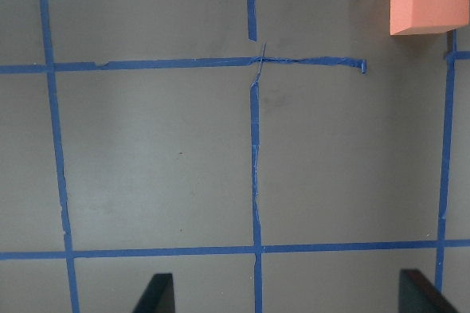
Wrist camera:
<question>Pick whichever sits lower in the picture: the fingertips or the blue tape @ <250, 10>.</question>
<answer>the fingertips</answer>
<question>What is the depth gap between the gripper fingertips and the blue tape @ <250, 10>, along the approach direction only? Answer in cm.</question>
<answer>29.7 cm</answer>
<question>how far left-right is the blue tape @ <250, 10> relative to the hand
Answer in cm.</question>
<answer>left by 2.2 cm</answer>
